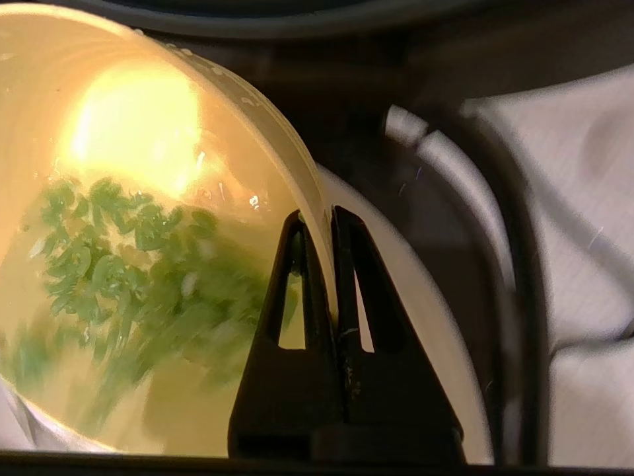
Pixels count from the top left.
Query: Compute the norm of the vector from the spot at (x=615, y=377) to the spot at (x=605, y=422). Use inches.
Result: ~1.1 in
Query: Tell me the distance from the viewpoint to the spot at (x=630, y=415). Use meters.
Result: That's 0.281 m.
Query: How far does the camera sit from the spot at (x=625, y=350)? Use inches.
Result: Close to 11.5 in.
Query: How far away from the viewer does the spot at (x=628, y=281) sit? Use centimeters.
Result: Estimated at 30.5 cm.
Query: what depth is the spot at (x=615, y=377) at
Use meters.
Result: It's 0.287 m away.
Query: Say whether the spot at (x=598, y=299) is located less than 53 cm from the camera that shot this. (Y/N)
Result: Y
